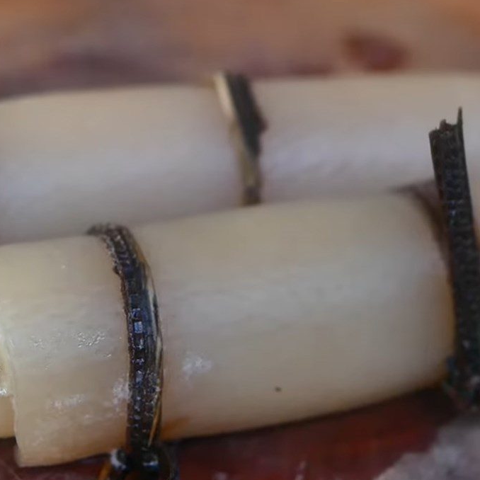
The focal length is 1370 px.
> Does the width of the binding strip around roll located at (x=243, y=129) exceed 2 cm?
no
